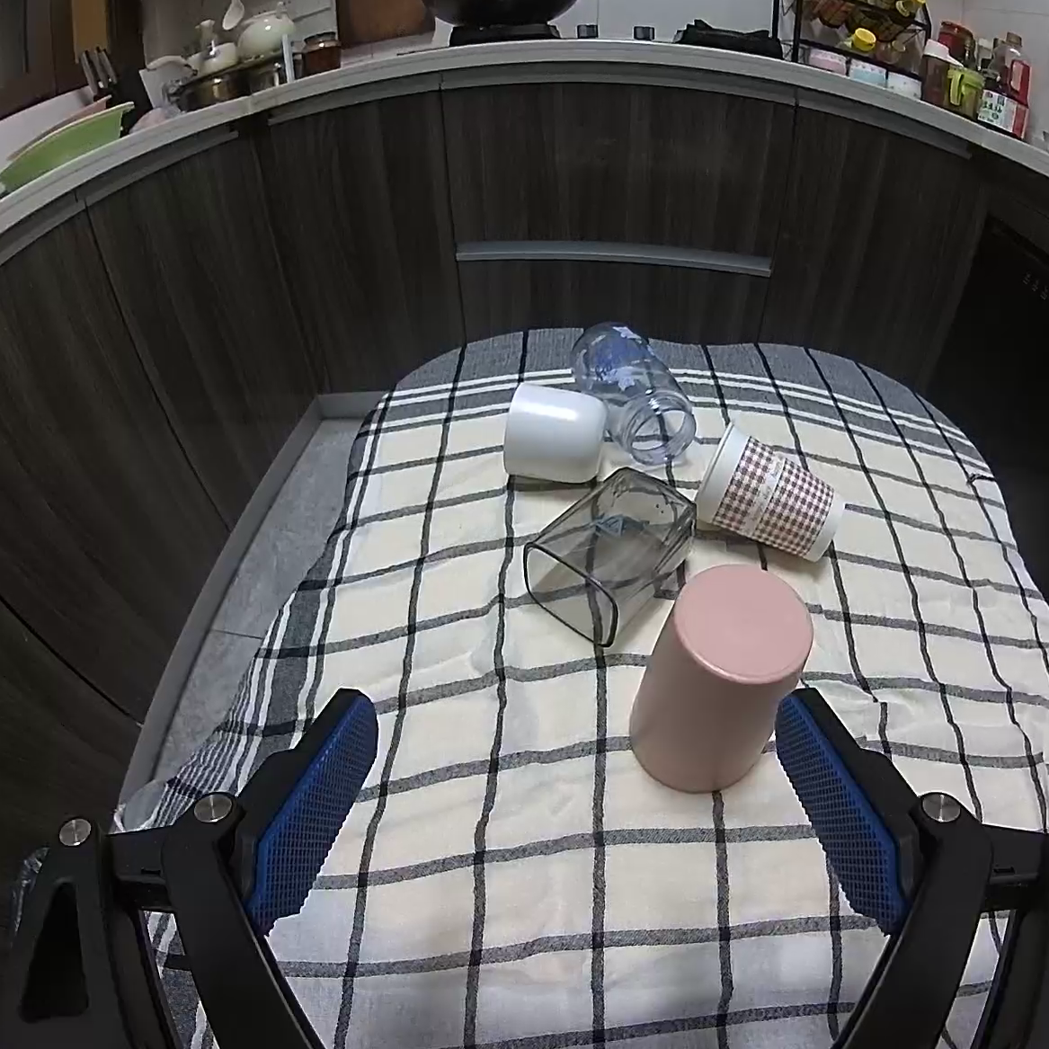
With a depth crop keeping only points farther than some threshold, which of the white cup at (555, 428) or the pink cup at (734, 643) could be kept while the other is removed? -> the white cup
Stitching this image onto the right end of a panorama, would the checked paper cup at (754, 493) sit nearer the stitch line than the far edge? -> no
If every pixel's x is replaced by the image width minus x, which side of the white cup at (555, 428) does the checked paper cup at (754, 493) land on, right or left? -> left
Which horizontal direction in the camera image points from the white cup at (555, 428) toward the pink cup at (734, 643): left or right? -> right
